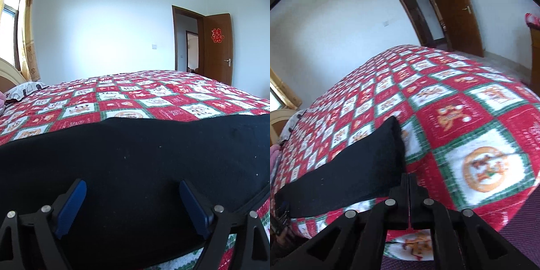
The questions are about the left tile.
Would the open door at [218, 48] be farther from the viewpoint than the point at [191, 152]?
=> Yes.
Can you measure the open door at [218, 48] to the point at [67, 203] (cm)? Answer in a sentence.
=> Taking depth into account, the open door at [218, 48] and the point at [67, 203] are 310.2 centimetres apart.
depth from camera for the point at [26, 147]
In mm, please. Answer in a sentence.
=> The camera sees the point at [26, 147] at a depth of 121 millimetres.
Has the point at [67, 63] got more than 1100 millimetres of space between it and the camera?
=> Yes.
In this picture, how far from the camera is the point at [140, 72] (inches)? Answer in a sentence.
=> The depth of the point at [140, 72] is 55.1 inches.
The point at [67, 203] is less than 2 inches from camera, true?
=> No.
